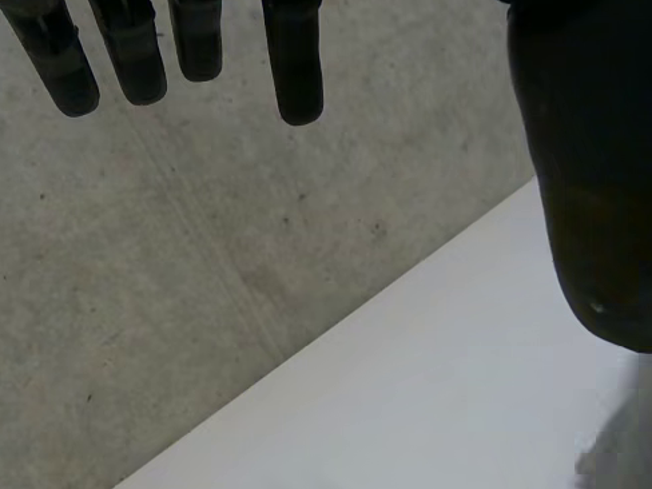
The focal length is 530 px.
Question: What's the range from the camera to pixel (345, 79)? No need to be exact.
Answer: 29 inches

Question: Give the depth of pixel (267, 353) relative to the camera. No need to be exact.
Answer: 26 inches

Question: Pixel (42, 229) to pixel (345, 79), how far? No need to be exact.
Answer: 17 inches

